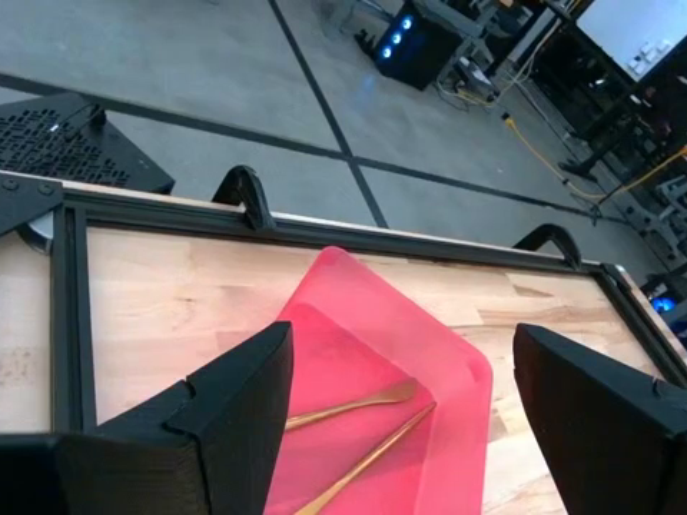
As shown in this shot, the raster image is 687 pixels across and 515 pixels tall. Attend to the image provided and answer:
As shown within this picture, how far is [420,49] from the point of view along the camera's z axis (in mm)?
2925

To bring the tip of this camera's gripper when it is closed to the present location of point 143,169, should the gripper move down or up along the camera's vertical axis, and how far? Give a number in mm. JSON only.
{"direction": "up", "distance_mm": 160}

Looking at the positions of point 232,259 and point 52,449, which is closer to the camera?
point 52,449

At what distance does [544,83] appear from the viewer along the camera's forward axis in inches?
174.29

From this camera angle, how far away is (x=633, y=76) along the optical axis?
3.540 metres

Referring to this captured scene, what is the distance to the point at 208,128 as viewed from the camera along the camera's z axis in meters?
1.733

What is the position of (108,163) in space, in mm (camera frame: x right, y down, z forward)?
(-359, -143, 720)

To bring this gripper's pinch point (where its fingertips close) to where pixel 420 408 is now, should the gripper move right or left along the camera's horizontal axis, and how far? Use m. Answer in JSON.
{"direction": "right", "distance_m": 0.054}

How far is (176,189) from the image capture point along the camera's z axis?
1.467 meters

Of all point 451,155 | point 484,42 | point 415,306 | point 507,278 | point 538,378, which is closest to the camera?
point 538,378

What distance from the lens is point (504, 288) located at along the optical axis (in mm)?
633

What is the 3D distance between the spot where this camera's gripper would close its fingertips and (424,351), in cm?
31.2

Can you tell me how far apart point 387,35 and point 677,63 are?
230.1 cm

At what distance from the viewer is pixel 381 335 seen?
412 millimetres

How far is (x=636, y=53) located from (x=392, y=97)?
2159 millimetres

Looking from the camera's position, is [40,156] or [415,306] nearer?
[415,306]

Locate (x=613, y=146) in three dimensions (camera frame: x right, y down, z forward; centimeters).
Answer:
(213.6, -87.7, 357.4)

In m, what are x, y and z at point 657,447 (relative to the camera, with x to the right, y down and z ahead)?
(0.042, 0.026, 0.060)

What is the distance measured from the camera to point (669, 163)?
10.937 feet

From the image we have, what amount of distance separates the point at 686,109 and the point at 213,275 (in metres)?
3.988

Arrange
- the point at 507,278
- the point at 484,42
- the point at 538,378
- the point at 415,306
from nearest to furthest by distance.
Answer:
the point at 538,378
the point at 415,306
the point at 507,278
the point at 484,42

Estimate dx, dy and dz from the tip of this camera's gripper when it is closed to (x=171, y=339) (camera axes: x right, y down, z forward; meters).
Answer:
(-0.135, 0.038, 0.219)

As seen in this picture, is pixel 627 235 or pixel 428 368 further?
pixel 627 235

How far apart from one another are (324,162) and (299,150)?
115mm

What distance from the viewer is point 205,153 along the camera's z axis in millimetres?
1645

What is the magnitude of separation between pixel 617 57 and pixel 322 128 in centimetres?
286.1

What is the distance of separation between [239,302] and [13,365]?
15.3 cm
